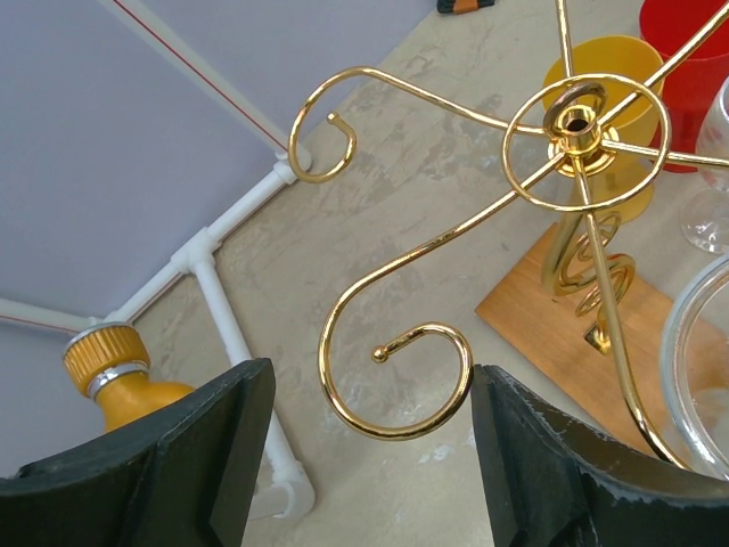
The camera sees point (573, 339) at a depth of 16.8 in.
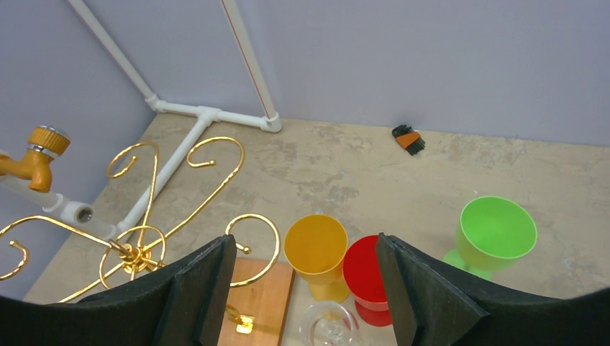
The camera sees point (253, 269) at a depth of 21.6 in.
